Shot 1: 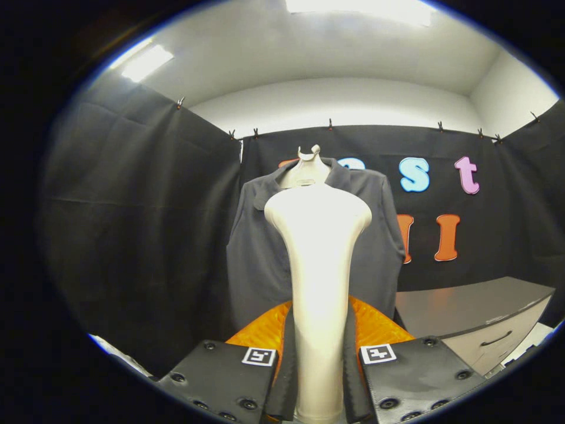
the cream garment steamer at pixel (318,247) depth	0.122 m
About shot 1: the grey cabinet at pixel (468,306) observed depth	0.263 m
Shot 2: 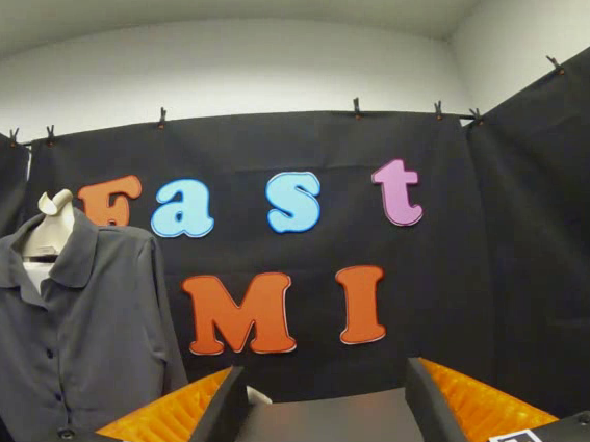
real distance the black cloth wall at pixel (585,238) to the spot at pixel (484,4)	2.368 m
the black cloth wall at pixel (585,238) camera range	0.795 m
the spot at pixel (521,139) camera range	1.080 m
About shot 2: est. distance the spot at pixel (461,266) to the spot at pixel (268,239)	0.781 m
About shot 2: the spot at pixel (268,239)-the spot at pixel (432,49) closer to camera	The spot at pixel (268,239)
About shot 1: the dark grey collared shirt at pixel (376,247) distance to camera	0.392 m
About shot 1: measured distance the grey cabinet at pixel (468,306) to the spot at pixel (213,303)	1.218 m
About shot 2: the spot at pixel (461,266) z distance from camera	1.255 m
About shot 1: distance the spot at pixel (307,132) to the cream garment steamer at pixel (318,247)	1.400 m
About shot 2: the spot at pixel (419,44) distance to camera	2.483 m
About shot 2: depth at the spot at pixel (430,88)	2.346 m
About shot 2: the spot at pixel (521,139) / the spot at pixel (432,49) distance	1.999 m
